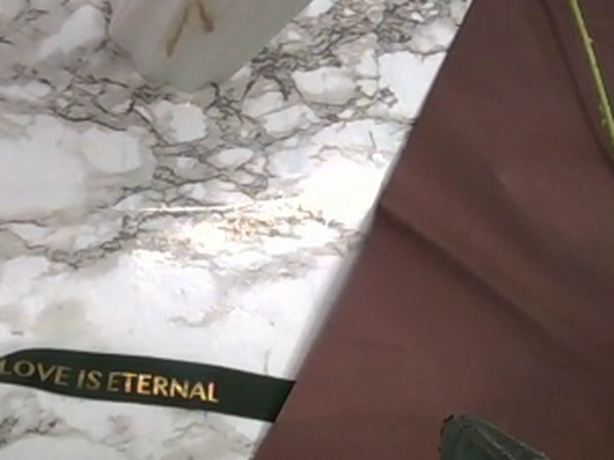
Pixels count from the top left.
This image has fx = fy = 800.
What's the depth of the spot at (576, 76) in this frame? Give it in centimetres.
Depth: 57.6 centimetres.
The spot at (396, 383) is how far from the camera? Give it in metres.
Looks like 0.471 metres.
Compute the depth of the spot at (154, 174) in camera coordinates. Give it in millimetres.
The depth is 428 millimetres.
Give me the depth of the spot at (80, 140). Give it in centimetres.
About 41.3 centimetres.
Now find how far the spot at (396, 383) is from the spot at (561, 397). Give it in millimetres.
Around 129 millimetres, point to point.
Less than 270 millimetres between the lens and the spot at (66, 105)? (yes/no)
no
